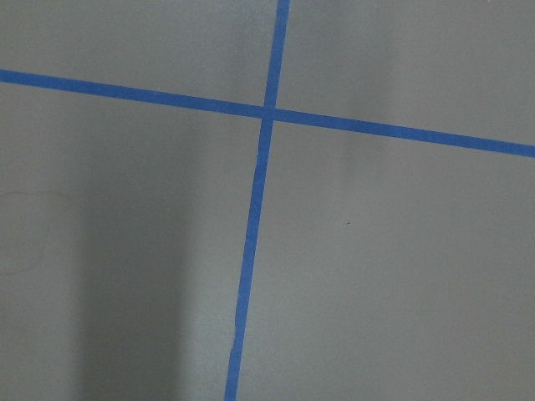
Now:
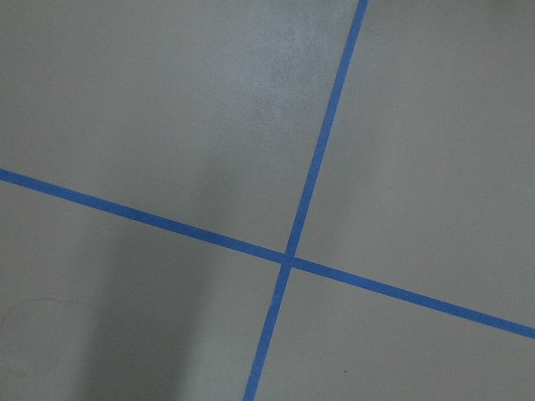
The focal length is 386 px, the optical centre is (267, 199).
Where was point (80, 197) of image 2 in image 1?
[22, 76]
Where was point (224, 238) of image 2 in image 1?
[192, 98]
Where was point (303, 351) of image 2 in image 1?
[300, 208]
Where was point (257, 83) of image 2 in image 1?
out of view
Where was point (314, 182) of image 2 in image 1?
[286, 17]
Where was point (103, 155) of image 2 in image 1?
[36, 23]
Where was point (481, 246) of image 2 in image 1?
[490, 65]
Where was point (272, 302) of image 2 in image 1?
[258, 162]
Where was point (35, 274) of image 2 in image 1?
out of view
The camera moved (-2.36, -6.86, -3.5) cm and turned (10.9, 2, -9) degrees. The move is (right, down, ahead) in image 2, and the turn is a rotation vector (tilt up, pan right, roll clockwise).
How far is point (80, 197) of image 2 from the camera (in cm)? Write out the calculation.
Match in image 1: (22, 76)
Lens distortion: small
Without the rotation = (22, 76) rotated by (-10.9, -2, 9) degrees = (32, 115)
Disparity in y = 115 - 197 = -82 px
Pixels from centre = 115 - 199 = -84 px
Depth = (focal length * move down - pixels from centre * move ahead) / disparity = (386 * (-6.86) - (-84) * (-3.5)) / (-82) = (-2647.96 - 294) / (-82) = -2941.96 / (-82) = 35.9 cm
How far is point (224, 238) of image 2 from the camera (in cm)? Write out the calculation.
Match in image 1: (192, 98)
Lens distortion: small
Without the rotation = (192, 98) rotated by (-10.9, -2, 9) degrees = (191, 162)
Disparity in y = 162 - 238 = -76 px
Pixels from centre = 162 - 199 = -37 px
Depth = (focal length * move down - pixels from centre * move ahead) / disparity = (386 * (-6.86) - (-37) * (-3.5)) / (-76) = (-2647.96 - 129.5) / (-76) = -2777.46 / (-76) = 36.5 cm
